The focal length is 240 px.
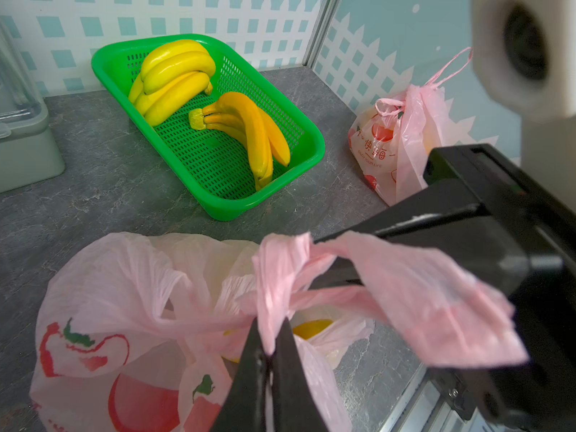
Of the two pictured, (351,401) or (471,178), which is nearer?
(471,178)

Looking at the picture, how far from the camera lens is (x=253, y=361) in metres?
0.073

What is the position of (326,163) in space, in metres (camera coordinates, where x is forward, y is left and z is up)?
(0.566, -0.087, 0.114)

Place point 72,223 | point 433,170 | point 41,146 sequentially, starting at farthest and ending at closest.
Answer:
point 72,223 → point 41,146 → point 433,170

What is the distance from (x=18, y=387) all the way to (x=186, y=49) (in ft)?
1.627

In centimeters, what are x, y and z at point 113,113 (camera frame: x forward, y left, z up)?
(43.6, 33.8, 18.6)

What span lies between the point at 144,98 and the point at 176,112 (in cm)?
7.5

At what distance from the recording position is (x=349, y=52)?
0.729m

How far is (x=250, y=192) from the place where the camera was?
1.477ft

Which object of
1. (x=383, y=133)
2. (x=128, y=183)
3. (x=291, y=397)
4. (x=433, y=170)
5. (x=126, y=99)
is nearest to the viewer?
(x=291, y=397)

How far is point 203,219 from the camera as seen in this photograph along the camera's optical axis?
0.391m

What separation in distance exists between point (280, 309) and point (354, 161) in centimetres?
56.4

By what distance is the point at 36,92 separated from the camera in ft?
0.894

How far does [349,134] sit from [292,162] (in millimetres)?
200

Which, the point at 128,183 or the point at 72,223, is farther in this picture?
the point at 128,183

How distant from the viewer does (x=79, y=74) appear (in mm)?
445

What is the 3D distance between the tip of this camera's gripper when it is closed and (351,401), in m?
0.311

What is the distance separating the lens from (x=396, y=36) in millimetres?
626

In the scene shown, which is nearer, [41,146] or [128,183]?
[41,146]

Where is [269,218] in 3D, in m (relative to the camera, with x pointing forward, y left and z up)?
(0.436, 0.035, -0.004)

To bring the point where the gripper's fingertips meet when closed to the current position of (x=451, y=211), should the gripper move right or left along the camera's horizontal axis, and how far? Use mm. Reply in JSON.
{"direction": "right", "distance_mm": 75}

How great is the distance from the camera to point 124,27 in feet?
1.458

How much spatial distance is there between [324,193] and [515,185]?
40.5cm

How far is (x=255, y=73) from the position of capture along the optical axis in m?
0.485

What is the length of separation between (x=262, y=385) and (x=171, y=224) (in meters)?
0.351

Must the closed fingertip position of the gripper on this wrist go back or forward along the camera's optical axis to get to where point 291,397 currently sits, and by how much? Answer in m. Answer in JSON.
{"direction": "back", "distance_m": 0.034}

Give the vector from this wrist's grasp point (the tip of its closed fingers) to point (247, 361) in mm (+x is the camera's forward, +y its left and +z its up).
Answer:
(-23, 5, 7)
